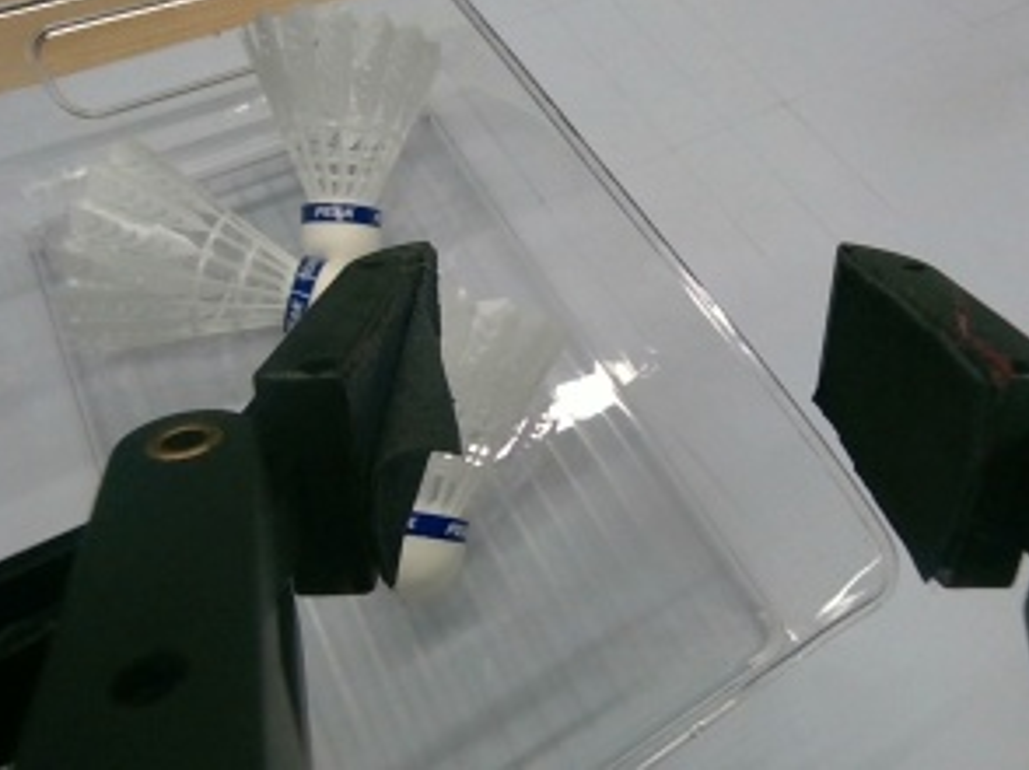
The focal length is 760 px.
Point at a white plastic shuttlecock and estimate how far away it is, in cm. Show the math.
Position in the image: (176, 271)
Endpoints: (140, 345), (220, 206)
Span in the image = sqrt((220 - 140)^2 + (345 - 206)^2) = 160 px
Physical span ≈ 4.7 cm
Depth = focal length * physical span / span in the image = 760 * 4.7 / 160 = 22.3 cm
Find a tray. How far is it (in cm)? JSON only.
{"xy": [680, 551], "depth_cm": 22.3}
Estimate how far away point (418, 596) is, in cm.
20.8
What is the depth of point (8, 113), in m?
0.295
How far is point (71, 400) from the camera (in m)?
0.234
